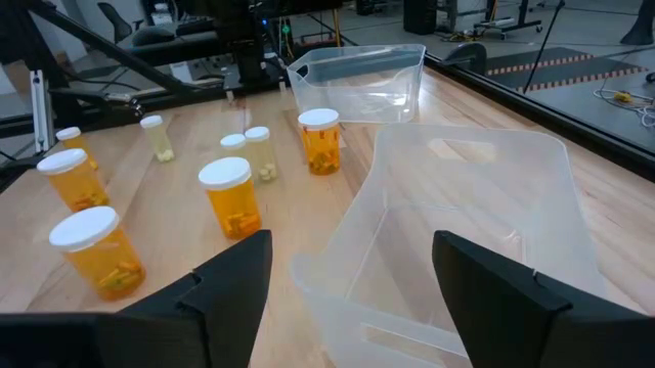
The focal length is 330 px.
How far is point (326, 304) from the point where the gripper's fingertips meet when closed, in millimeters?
67

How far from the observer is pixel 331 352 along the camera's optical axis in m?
0.203

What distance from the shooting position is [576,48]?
344.7 centimetres

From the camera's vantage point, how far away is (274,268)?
0.907 ft

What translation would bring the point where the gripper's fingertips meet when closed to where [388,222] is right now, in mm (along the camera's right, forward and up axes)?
(48, 201, -16)

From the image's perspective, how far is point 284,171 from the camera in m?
0.408

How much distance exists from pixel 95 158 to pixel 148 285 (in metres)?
0.328

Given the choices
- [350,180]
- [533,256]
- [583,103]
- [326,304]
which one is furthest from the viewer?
[583,103]

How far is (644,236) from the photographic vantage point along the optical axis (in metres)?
0.263

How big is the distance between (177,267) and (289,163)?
18.7 centimetres

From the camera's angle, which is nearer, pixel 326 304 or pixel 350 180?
pixel 326 304

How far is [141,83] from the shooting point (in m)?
0.695

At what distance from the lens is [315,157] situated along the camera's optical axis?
38.3 centimetres

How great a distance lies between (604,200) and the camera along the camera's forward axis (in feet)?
0.993

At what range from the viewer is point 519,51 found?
353.3cm

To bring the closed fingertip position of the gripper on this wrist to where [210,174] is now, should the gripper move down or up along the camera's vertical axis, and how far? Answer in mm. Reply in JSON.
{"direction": "up", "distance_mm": 28}

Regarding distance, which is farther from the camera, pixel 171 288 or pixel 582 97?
pixel 582 97

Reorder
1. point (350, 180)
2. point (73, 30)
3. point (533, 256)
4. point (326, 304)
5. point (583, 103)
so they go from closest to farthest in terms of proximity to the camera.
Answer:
point (326, 304), point (533, 256), point (350, 180), point (73, 30), point (583, 103)

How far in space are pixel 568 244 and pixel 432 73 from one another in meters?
0.538

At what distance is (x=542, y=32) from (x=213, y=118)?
464.2cm

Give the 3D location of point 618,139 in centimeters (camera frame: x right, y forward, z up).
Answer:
(31.4, 35.2, 4.9)

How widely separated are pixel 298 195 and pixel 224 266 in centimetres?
28.3

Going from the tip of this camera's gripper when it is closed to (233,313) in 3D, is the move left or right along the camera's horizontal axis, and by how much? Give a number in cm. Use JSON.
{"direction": "left", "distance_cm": 3.1}

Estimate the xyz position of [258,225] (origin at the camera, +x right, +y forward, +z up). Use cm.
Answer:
(-6.4, 32.0, -3.8)

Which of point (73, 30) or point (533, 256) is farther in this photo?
point (73, 30)

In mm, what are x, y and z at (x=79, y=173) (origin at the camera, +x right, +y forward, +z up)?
(-264, 354, 13)

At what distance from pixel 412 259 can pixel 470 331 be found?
0.190 meters
